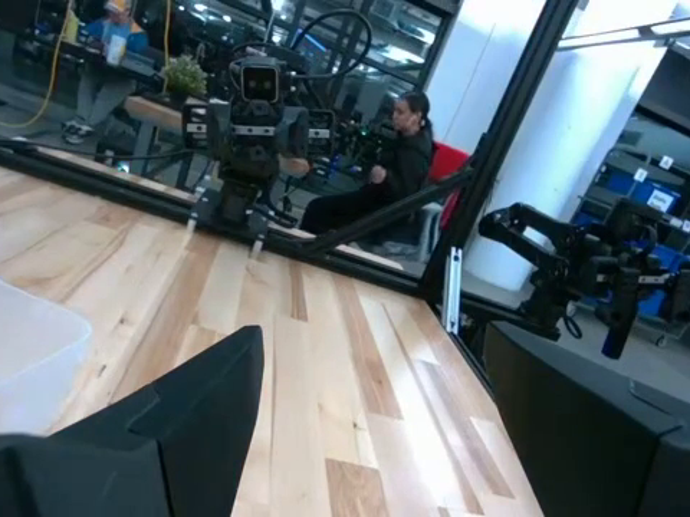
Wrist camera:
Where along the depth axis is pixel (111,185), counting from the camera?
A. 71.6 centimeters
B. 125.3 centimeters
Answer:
A
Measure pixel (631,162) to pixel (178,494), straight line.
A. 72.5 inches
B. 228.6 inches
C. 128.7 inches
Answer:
B
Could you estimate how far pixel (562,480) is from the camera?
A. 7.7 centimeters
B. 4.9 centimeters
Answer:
A
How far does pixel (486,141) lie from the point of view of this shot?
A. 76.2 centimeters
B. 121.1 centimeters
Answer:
A
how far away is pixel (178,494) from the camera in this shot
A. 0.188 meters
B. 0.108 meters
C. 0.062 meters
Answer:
C
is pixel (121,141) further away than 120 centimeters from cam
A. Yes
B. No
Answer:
A
